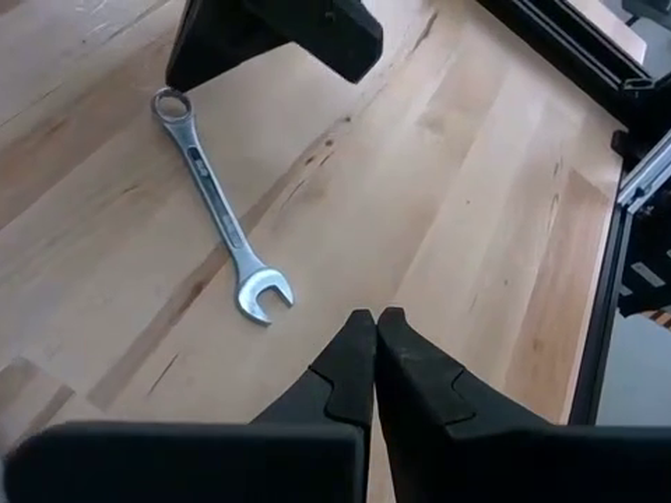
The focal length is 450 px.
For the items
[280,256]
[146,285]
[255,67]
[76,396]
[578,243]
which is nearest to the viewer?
[76,396]

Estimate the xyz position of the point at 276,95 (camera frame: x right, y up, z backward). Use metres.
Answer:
(-0.038, 0.100, -0.292)

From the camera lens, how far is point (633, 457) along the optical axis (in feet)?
0.12

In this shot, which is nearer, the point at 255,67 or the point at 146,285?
the point at 146,285

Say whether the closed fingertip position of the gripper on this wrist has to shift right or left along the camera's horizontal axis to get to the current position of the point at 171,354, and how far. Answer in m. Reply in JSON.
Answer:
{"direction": "left", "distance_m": 0.087}

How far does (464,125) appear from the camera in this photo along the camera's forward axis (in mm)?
355

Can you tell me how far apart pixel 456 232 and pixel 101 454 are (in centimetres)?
29.3

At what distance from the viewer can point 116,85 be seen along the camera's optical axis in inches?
9.88

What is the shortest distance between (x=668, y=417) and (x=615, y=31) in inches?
59.78

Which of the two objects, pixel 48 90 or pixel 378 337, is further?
pixel 48 90

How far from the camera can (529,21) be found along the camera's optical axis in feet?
1.42

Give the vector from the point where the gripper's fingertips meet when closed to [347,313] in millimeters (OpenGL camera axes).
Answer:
(-4, -15, -144)

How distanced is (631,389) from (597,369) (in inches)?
58.03

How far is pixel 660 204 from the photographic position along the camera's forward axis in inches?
19.20

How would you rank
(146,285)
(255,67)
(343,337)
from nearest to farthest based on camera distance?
(343,337), (146,285), (255,67)

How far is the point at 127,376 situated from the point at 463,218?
0.23 m

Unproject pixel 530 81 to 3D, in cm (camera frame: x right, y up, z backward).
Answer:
(18.0, 15.6, -41.6)

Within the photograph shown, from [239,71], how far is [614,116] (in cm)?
37.7

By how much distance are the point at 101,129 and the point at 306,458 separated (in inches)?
9.83

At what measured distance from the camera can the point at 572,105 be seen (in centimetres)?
42.9

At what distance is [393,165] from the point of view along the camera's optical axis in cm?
30.9

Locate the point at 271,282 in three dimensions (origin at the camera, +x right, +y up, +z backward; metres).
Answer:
(-0.034, -0.017, -0.241)

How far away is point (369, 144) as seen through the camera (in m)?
0.31

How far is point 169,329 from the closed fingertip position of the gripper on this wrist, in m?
0.14

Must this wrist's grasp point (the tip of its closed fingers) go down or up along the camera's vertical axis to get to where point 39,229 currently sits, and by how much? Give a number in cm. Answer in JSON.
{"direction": "up", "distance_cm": 3.0}

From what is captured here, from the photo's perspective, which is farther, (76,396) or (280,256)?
(280,256)

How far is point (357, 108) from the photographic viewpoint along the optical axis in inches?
12.48
